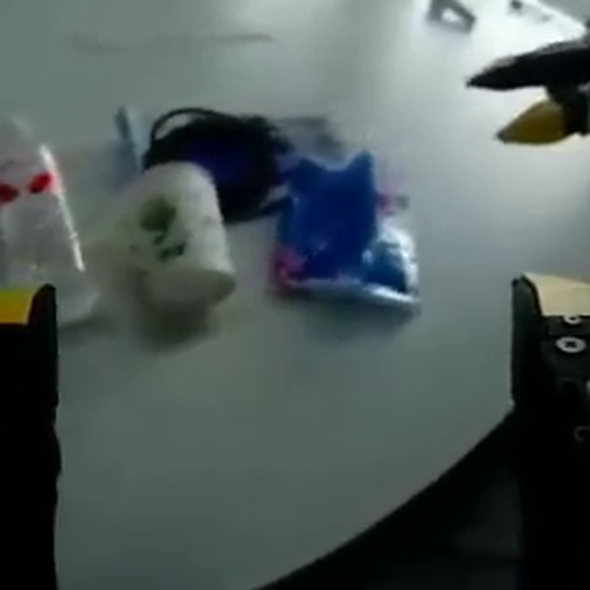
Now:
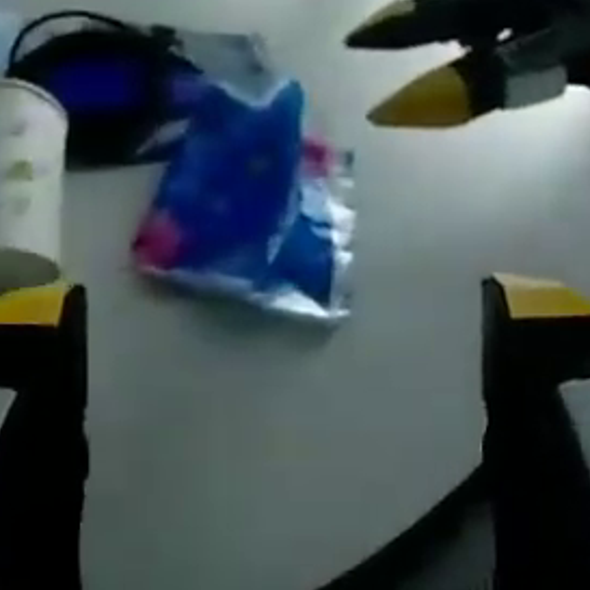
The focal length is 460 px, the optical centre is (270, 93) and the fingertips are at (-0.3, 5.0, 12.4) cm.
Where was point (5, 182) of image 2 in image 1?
[204, 229]
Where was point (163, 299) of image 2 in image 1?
[293, 303]
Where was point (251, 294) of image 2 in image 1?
[357, 291]
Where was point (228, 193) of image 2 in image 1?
[329, 229]
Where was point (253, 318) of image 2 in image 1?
[354, 309]
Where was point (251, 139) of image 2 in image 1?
[340, 192]
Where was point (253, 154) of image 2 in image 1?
[344, 202]
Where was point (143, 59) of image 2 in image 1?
[250, 141]
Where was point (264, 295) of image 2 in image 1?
[365, 290]
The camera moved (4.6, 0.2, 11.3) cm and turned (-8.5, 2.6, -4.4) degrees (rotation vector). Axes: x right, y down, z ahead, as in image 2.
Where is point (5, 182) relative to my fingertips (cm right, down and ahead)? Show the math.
In image 1: (204, 229)
Lens distortion: too large to triangulate
Depth by eye ≈ 15.5 cm
Right of the camera ≈ -10.3 cm
Down from the camera ≈ 3.5 cm
Offset = (right, down, depth) − fingertips = (-10.3, 3.5, 15.5) − (-0.3, 5.0, 12.4) = (-10.0, -1.5, 3.1) cm
Is that point where the fingertips would close? no
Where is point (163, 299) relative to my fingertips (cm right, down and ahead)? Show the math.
In image 1: (293, 303)
Lens distortion: too large to triangulate
Depth by eye ≈ 19.7 cm
Right of the camera ≈ -5.1 cm
Down from the camera ≈ 9.7 cm
Offset = (right, down, depth) − fingertips = (-5.1, 9.7, 19.7) − (-0.3, 5.0, 12.4) = (-4.8, 4.7, 7.3) cm
Is that point where the fingertips would close? no
